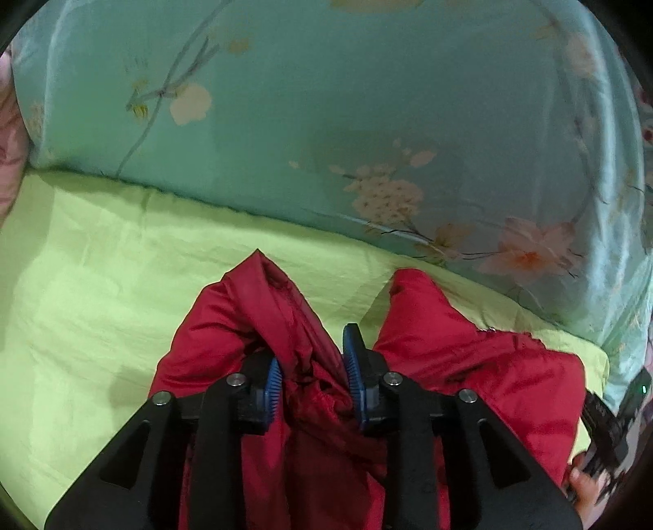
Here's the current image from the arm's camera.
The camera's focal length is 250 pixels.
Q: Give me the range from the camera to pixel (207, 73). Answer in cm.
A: 10 centimeters
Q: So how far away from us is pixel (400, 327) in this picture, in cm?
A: 16 centimeters
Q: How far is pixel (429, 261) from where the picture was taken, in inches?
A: 8 inches
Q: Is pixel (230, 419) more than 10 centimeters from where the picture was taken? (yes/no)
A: no
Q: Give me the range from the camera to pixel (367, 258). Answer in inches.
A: 8 inches
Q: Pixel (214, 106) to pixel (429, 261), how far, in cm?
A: 20 centimeters
